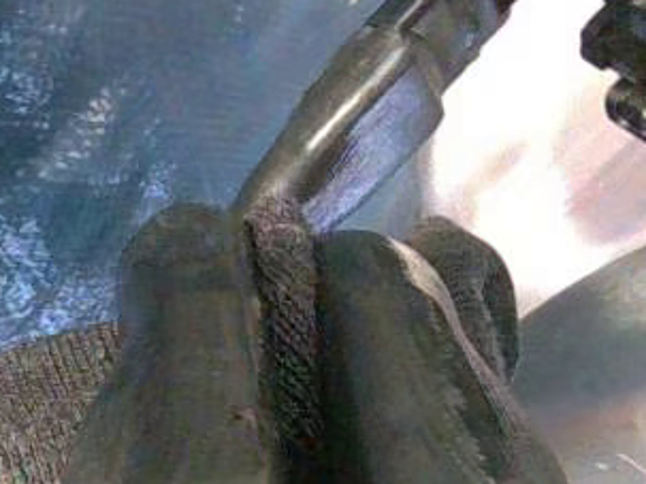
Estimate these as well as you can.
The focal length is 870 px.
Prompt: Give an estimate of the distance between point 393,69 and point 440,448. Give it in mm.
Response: 93 millimeters

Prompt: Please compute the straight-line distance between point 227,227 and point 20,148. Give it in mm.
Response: 123 millimeters

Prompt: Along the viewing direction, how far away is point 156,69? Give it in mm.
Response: 228 millimeters

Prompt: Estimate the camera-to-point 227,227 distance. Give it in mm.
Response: 85 millimeters

